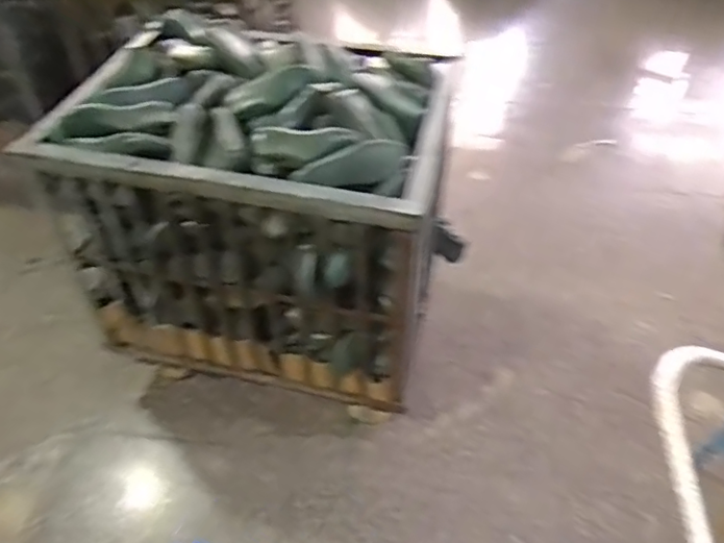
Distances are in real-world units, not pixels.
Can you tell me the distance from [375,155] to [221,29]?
1.582ft

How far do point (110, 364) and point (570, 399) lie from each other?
1348 mm

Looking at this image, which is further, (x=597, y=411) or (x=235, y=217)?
(x=597, y=411)

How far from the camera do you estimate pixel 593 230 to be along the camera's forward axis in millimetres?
2257

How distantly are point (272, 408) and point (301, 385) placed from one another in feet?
0.821

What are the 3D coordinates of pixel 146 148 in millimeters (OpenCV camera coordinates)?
(-412, -235, 1150)

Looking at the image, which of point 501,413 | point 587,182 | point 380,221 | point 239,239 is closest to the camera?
point 380,221

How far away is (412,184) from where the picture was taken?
1075 mm

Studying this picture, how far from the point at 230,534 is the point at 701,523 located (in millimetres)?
1140

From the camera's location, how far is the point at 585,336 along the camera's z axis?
1.737m

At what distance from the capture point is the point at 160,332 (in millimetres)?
1521

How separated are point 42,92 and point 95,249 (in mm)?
734

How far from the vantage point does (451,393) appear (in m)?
1.698

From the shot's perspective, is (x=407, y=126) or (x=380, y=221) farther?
(x=407, y=126)

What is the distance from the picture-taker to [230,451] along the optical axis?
1.624 meters

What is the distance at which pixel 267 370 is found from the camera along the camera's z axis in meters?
1.493

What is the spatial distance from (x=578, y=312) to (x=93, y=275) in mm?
1296

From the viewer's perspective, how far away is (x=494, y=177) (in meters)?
2.591

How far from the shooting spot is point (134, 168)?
113.9 cm

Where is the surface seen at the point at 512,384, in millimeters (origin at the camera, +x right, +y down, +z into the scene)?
(403, 301, 1634)

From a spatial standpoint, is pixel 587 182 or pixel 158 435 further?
pixel 587 182

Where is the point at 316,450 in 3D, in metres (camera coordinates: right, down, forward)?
(-0.120, 0.466, 1.594)

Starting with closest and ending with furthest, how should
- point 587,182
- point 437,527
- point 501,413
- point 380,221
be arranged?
point 380,221 < point 437,527 < point 501,413 < point 587,182
